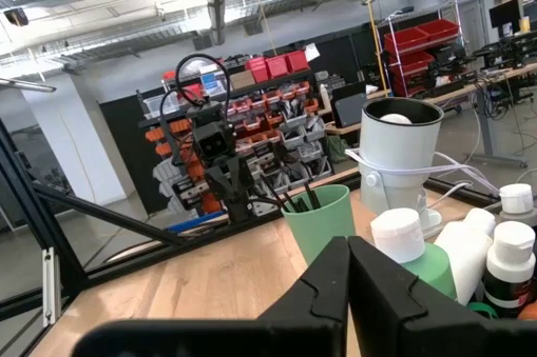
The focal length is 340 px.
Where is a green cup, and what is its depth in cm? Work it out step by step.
Location: (321, 224)
Edges: (293, 234), (351, 207)
Size in the image = √((351 − 293)² + (234 − 207)²) = 64 px
Actual size ≈ 7.4 cm
Distance from the camera = focal length × actual size ÷ size in the image = 340 × 7.4 ÷ 64 = 39.3 cm
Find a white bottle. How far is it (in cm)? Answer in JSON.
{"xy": [463, 238], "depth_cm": 30.2}
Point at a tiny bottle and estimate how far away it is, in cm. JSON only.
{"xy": [511, 259], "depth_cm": 26.7}
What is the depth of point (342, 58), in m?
4.82
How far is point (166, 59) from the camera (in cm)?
466.4
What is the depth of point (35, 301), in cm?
68.4
